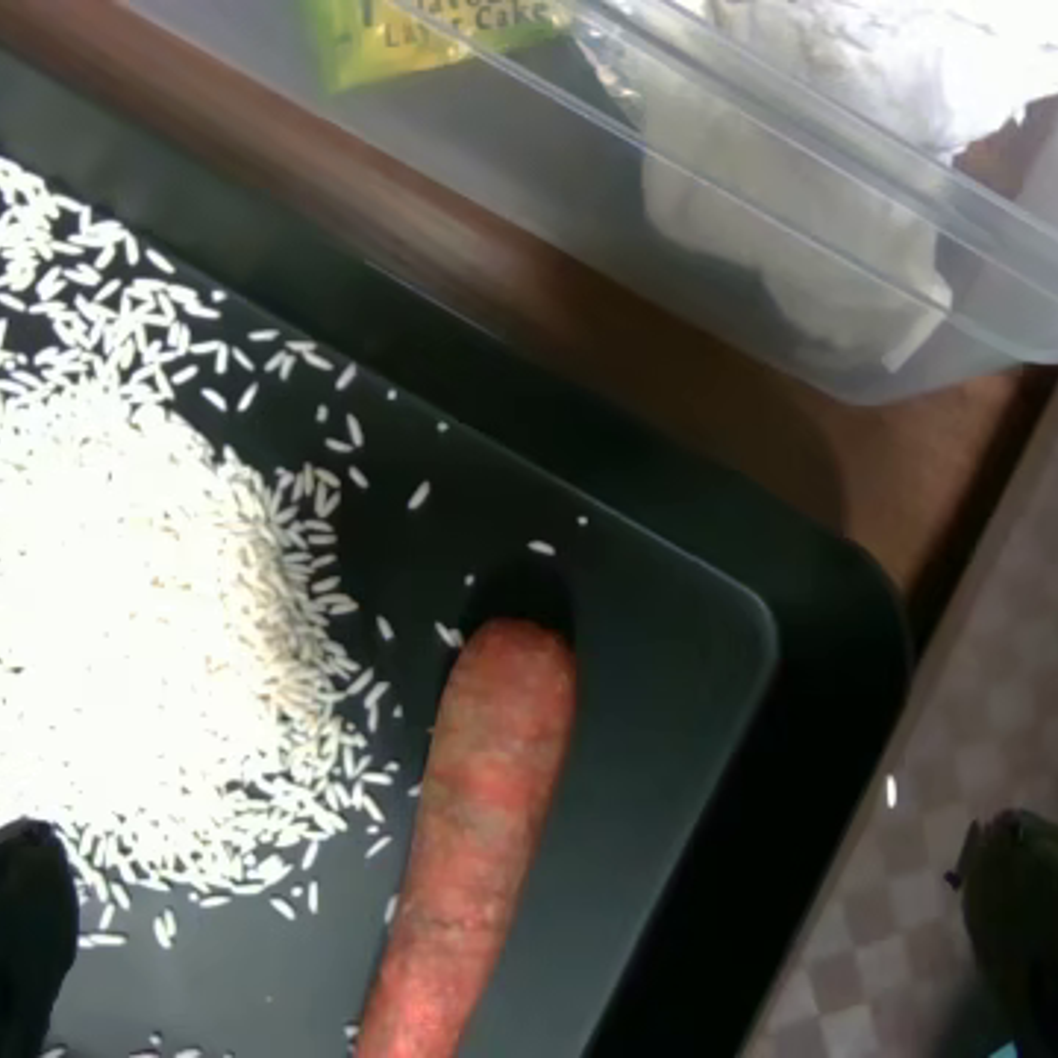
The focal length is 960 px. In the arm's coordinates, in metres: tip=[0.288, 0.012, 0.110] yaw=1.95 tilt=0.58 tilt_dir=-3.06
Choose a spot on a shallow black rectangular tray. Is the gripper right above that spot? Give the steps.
Shallow black rectangular tray: at (697, 662)
Spot straight below the gripper: (404, 734)
Offset right in the picture ≈ 0.068 m
Offset up in the picture ≈ 0.016 m
Picture right, in the arm's axes = (cos(yaw), sin(yaw)) = (cos(1.95), sin(1.95)) = (-0.370, 0.929)
Picture up, in the arm's axes = (-sin(yaw), cos(yaw)) = (-0.929, -0.370)
Move = offset right × picture right + offset up × picture up = 0.068 × (-0.370, 0.929) + 0.016 × (-0.929, -0.370) = (-0.040, 0.057) m
New position = tip + move = (0.288, 0.012) + (-0.040, 0.057) = (0.248, 0.069) m
Length of the move = √((-0.040)² + 0.057²) = 0.070 m
Lined up (within 0.02 m)? 0.070 ≥ 0.02, so no
